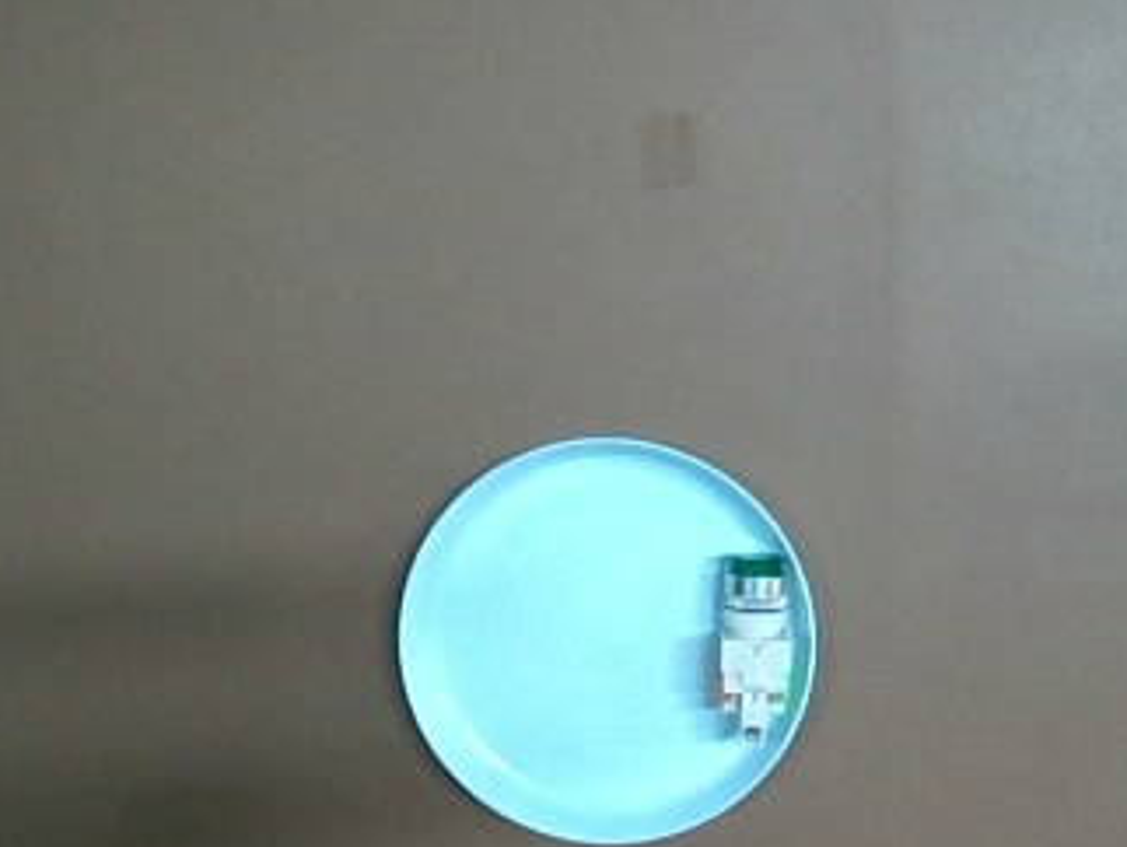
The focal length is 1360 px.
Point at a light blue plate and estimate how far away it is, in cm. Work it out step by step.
Position in the image: (561, 603)
Edge pixels: (400, 640), (817, 640)
Size in the image = 817 - 400 = 417 px
Actual size ~ 18.6 cm
Distance = focal length * actual size / size in the image = 1360 * 18.6 / 417 = 60.7 cm
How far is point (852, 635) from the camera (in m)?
0.618
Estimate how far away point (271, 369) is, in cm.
59.7
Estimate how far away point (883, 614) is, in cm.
61.6
